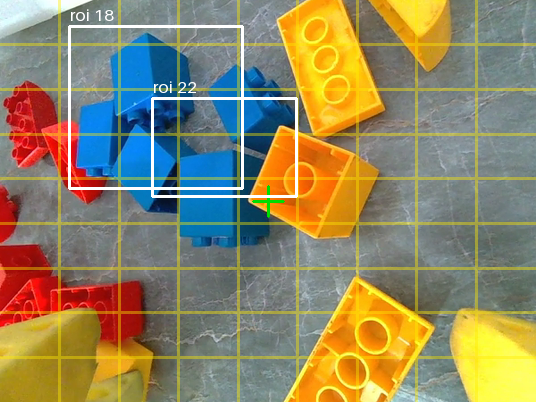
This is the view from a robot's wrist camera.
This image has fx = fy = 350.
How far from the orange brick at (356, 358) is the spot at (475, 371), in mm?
60 millimetres
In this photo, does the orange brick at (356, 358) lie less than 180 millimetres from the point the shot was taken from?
Yes
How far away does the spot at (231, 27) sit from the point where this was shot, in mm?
200 millimetres
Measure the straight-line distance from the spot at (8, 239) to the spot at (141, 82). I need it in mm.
223 millimetres
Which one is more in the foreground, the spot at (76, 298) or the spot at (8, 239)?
The spot at (76, 298)
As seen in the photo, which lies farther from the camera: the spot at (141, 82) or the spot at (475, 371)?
The spot at (141, 82)
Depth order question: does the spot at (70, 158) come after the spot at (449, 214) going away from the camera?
Yes
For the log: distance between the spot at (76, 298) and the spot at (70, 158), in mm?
89 millimetres
